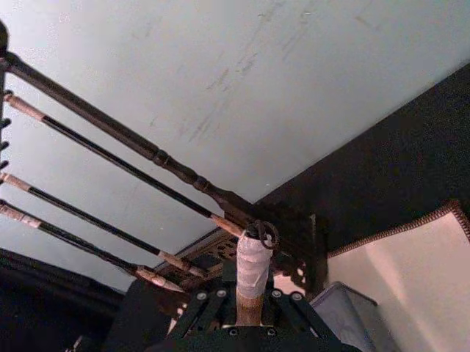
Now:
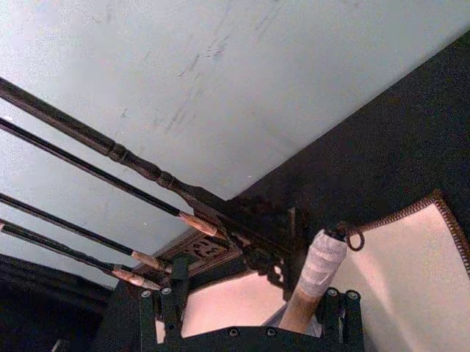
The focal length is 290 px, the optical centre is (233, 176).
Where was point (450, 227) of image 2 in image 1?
[467, 234]
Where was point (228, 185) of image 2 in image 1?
[248, 192]
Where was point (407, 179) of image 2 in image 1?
[425, 189]
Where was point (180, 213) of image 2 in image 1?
[212, 214]
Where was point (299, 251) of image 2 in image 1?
[319, 254]
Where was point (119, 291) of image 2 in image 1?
[131, 294]
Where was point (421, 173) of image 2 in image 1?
[438, 184]
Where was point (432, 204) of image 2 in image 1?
[450, 213]
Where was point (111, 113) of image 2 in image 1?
[140, 121]
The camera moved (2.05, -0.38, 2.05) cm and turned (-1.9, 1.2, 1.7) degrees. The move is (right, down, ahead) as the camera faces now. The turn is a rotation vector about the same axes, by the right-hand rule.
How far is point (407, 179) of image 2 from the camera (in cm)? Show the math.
Same point in image 1: (425, 189)
Lens distortion: small
Without the rotation = (425, 189) rotated by (1.9, -1.2, -1.7) degrees = (416, 174)
Disparity in x = 416 - 407 = 9 px, too small to triangulate
Depth by eye ≈ 23.9 cm
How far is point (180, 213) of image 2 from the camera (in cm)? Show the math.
Same point in image 1: (212, 214)
Lens distortion: small
Without the rotation = (212, 214) rotated by (1.9, -1.2, -1.7) degrees = (207, 205)
Disparity in x = 207 - 180 = 27 px
Pixels from centre = 207 - 233 = -26 px
Depth = (focal length × move right - pixels from centre × move ahead) / disparity = (290 × 2.05 - (-26) × 2.05) / 27 = (594.5 - (-53.3)) / 27 = 647.8 / 27 = 24.0 cm
